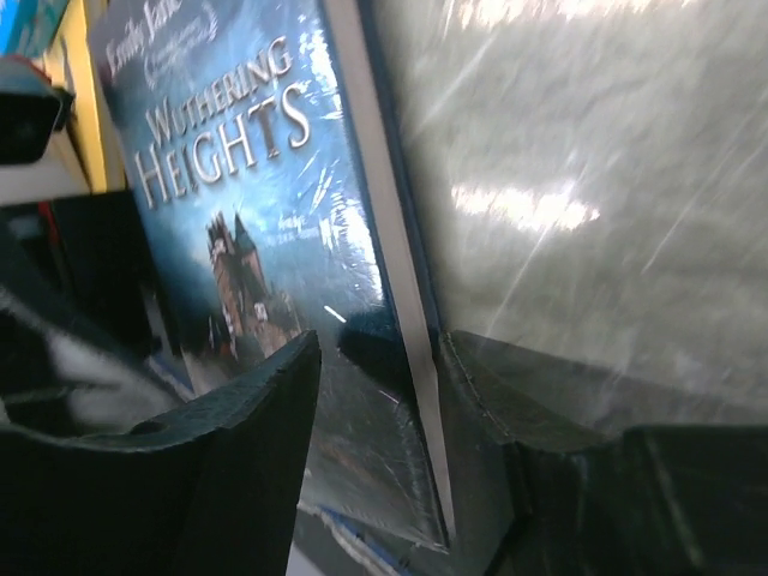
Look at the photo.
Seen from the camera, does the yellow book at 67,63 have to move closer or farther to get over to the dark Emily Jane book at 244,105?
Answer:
Closer.
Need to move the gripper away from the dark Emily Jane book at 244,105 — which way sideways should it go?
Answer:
Right.
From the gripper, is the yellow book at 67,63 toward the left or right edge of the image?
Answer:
Left.
